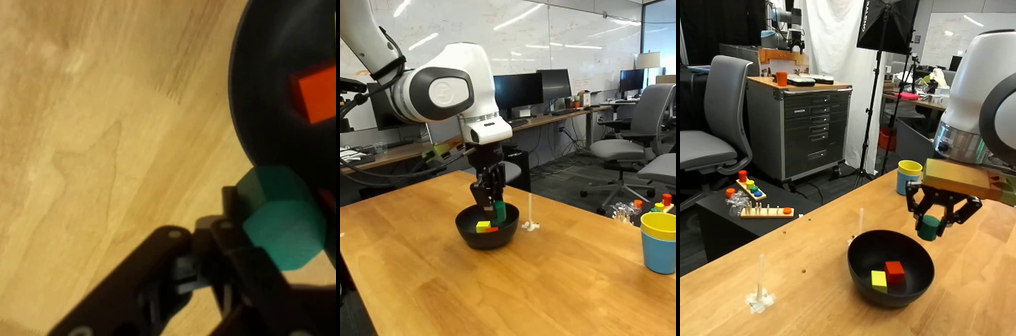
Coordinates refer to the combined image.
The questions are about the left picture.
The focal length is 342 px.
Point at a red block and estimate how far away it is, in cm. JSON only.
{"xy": [326, 93], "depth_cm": 23.4}
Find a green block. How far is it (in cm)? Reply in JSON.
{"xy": [285, 235], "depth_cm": 14.7}
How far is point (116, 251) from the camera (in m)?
0.308
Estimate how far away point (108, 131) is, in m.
0.265
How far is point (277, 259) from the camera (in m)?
0.152
